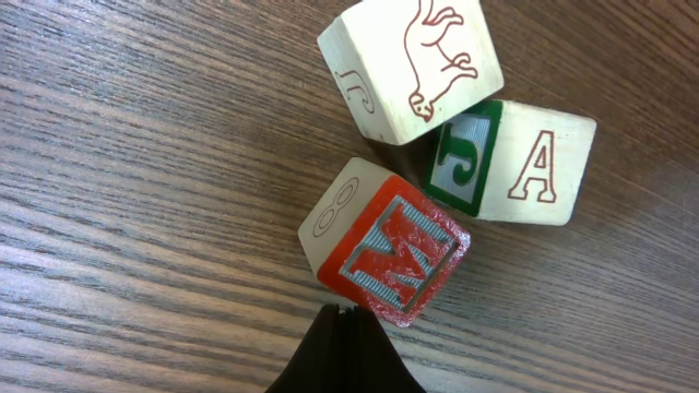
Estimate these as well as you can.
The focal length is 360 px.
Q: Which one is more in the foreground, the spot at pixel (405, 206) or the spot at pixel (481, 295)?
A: The spot at pixel (405, 206).
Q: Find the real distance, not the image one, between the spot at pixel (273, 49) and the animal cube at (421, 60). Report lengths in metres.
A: Approx. 0.041 meters.
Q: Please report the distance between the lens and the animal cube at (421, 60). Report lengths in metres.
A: Approx. 0.074 meters.
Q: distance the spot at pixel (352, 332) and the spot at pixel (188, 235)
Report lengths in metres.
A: Approx. 0.054 meters.
